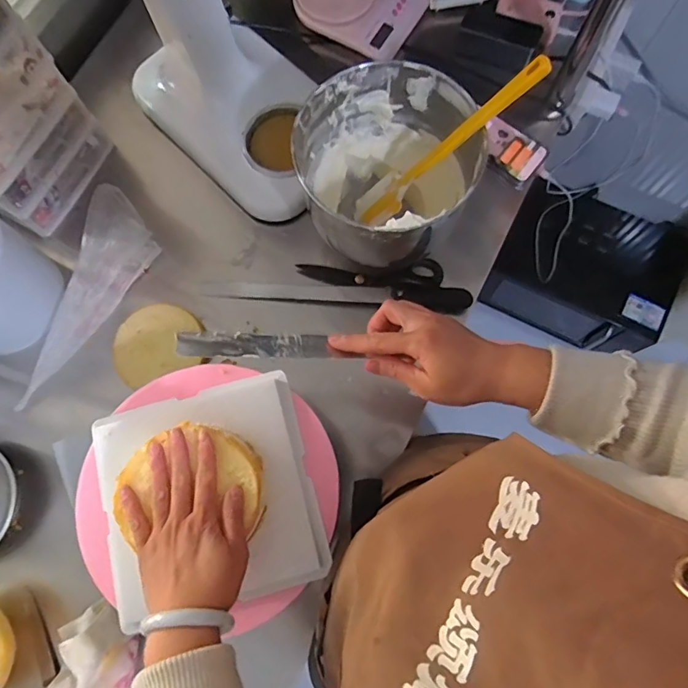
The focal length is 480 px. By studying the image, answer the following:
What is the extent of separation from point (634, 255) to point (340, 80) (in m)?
1.127

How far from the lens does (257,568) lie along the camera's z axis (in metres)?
0.522

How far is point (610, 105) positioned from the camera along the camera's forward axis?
2.538 ft

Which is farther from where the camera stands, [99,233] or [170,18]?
[99,233]

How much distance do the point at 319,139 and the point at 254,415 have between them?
380mm

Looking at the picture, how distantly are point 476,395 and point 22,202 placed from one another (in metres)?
0.694

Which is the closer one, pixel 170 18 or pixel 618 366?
pixel 618 366

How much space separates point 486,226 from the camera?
1010mm

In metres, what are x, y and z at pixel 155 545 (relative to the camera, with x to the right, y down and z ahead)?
(-0.174, 0.186, 0.445)

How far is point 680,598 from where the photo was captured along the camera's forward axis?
22.6 centimetres

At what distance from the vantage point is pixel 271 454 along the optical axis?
1.772 ft

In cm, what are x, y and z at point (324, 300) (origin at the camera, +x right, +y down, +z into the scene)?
(-2.9, -6.4, 71.4)

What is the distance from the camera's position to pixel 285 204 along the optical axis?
740mm

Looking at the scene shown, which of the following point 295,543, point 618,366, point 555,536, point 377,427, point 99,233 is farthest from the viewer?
point 377,427

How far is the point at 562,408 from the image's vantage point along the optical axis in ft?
1.366

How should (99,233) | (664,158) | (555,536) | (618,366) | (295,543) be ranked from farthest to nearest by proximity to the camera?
(664,158) > (99,233) > (295,543) > (618,366) > (555,536)

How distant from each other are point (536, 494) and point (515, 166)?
59.2 centimetres

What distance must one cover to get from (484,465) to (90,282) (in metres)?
0.614

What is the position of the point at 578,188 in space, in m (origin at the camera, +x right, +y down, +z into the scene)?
(0.611, -0.404, 1.261)

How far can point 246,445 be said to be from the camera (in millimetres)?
523

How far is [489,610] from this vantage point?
284 millimetres

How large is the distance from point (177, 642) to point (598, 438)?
1.271 feet

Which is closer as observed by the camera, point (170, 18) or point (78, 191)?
point (170, 18)
